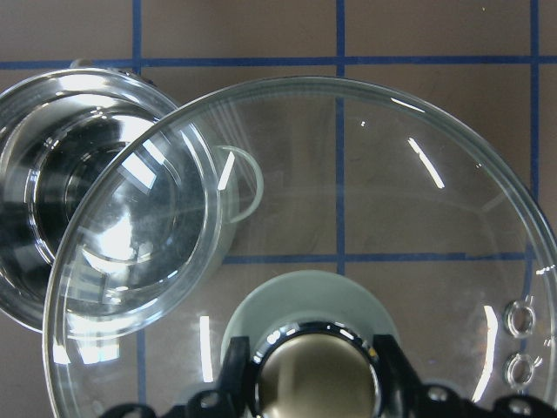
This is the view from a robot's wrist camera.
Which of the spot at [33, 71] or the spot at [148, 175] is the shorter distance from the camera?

spot at [148, 175]

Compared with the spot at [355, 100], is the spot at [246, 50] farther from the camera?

Yes.

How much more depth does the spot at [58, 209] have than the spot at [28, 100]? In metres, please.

0.082

